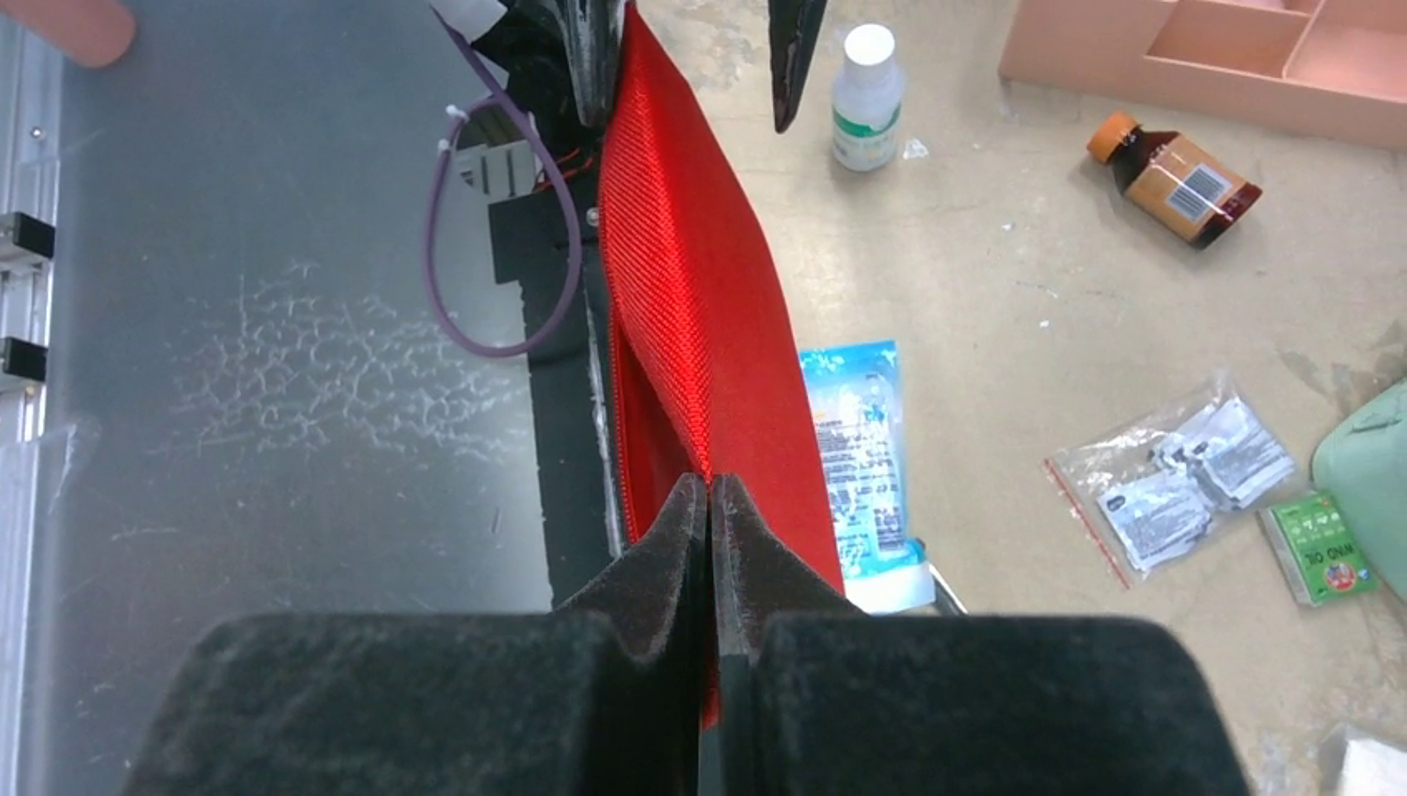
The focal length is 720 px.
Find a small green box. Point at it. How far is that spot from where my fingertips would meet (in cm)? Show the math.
Where the fingertips would meet: pixel (709, 483), depth: about 15.0 cm
Small green box: pixel (1306, 531), depth: about 39.8 cm
Ahead = object depth - fingertip depth = 39.8 - 15.0 = 24.8 cm
Right of the fingertips: about 33.1 cm
Down from the fingertips: about 5.3 cm
Straight-line distance = sqrt(ahead^2 + right^2 + down^2) = sqrt(24.8^2 + 33.1^2 + 5.3^2) = 41.7 cm
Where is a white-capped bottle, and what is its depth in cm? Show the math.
Position in the image: (866, 92)
Opposite edges: (833, 97), (901, 97)
Apparent size = 901 - 833 = 68 px
Real size: about 4.2 cm
Depth = focal length * real size / apparent size = 720 * 4.2 / 68 = 44.5 cm
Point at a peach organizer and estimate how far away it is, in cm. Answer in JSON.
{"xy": [1291, 65], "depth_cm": 45.2}
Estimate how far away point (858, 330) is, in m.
0.482
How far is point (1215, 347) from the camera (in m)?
0.445
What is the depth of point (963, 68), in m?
0.511
